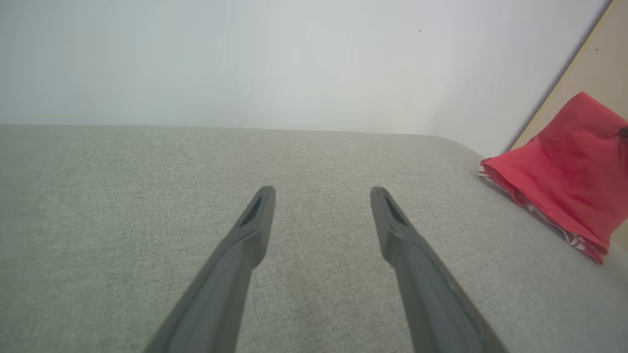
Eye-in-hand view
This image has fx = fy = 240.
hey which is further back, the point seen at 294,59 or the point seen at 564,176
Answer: point seen at 294,59
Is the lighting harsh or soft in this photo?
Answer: The lighting is soft and even, with a slightly hazy look.
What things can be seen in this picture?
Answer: Gripper fingers, grey surface, red cloth, pale wall
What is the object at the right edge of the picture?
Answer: A folded red cloth
